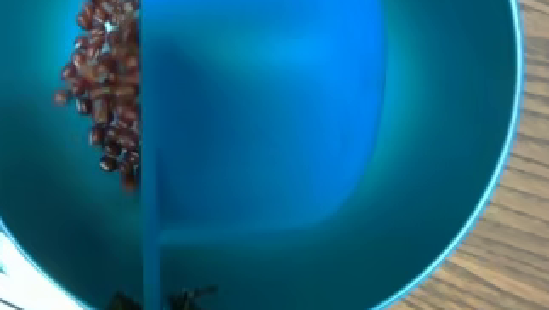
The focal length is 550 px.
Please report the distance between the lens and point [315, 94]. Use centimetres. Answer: The z-distance from the camera to point [315, 94] is 21.2 centimetres.
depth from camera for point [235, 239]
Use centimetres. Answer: From where the picture was taken, point [235, 239] is about 21.3 centimetres away.
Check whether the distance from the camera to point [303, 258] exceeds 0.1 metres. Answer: yes
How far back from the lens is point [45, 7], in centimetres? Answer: Relative to the camera, point [45, 7] sits at a depth of 19.1 centimetres.
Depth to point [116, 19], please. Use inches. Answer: In camera coordinates, point [116, 19] has a depth of 8.2 inches.
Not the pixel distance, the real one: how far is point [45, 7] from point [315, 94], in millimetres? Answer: The segment joining point [45, 7] and point [315, 94] has a length of 106 millimetres.
